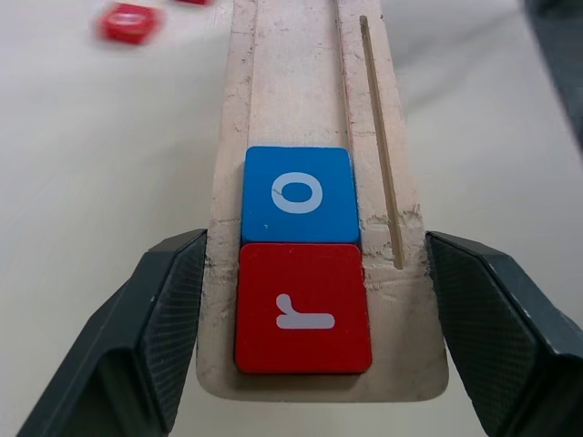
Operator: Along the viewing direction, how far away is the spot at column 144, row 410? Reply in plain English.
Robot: 6.3 cm.
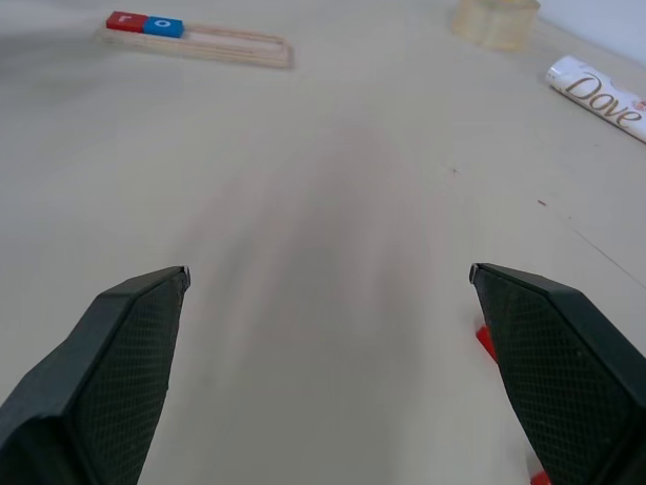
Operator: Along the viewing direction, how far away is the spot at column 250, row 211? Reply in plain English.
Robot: 24.0 cm.
